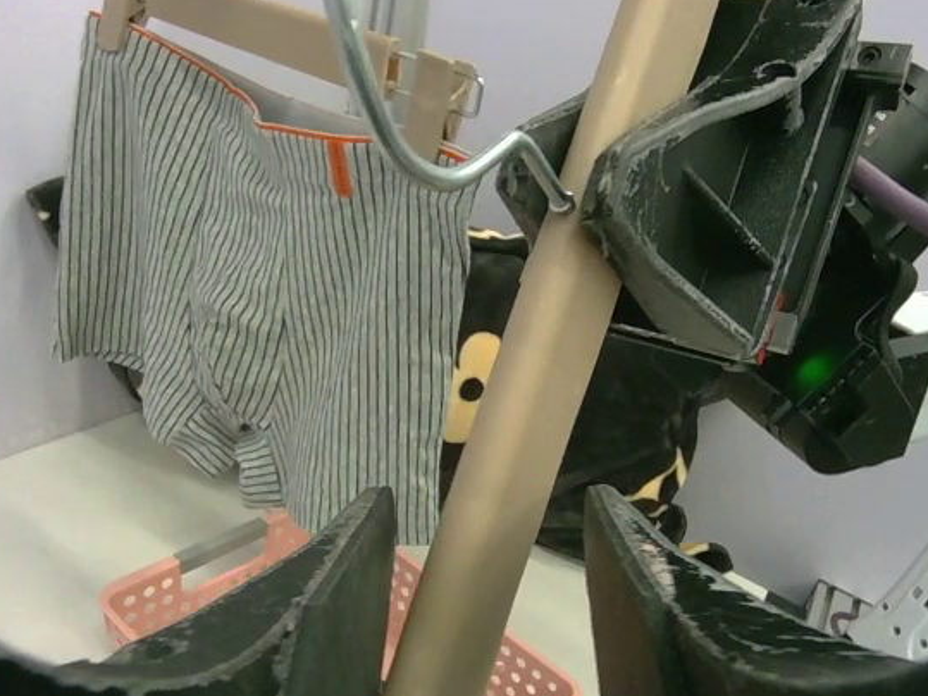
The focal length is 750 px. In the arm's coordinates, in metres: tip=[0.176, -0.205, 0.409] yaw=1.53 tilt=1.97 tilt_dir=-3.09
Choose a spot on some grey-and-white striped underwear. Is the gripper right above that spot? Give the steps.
Grey-and-white striped underwear: pixel (260, 283)
Where the gripper would land: (489, 500)
Gap right in the image ~ -0.125 m
Gap up in the image ~ 0.299 m
Image right, in the arm's axes = (cos(yaw), sin(yaw)) = (cos(1.53), sin(1.53)) = (0.041, 0.999)
Image up, in the arm's axes = (-sin(yaw), cos(yaw)) = (-0.999, 0.041)
Move = gap right * image right + gap up * image up = -0.125 * (0.041, 0.999) + 0.299 * (-0.999, 0.041) = (-0.304, -0.113) m
Goal = tip + move = (0.176, -0.205) + (-0.304, -0.113) = (-0.128, -0.318) m
Length of the move = sqrt((-0.304)**2 + (-0.113)**2) = 0.324 m
Lined up (within 0.02 m)? 0.324 >= 0.02, so no
